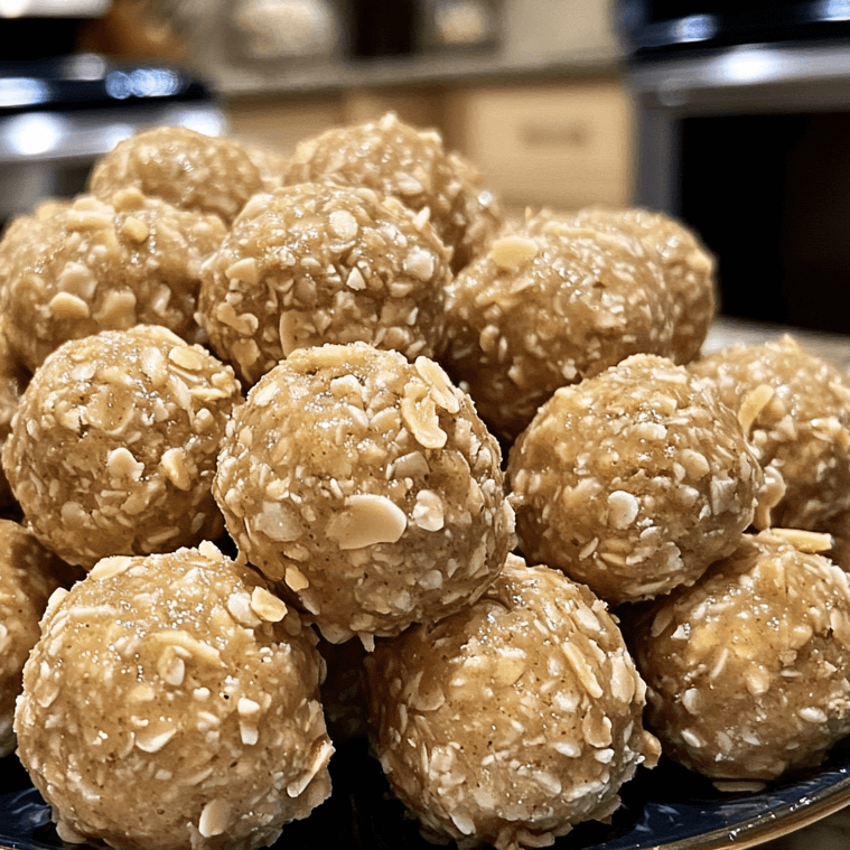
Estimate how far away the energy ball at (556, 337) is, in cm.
15.9
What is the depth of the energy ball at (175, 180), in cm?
18.1
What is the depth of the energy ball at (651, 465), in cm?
14.0
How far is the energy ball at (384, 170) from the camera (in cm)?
17.7
